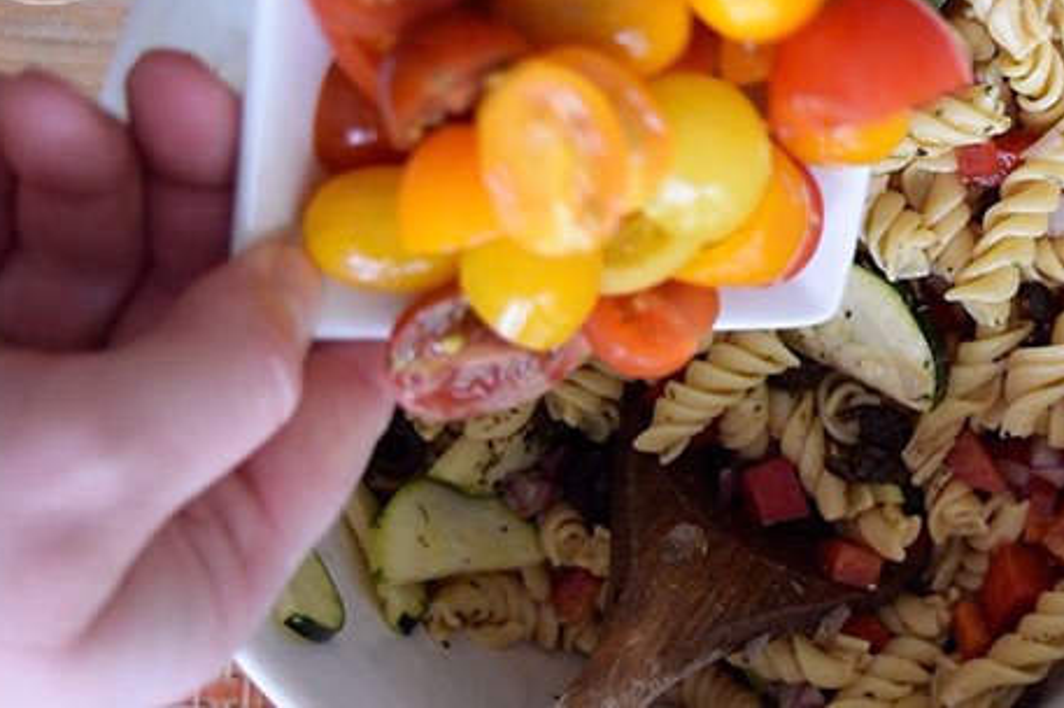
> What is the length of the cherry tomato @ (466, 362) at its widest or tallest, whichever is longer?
2.7 cm
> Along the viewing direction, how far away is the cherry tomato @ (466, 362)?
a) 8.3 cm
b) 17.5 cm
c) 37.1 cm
c
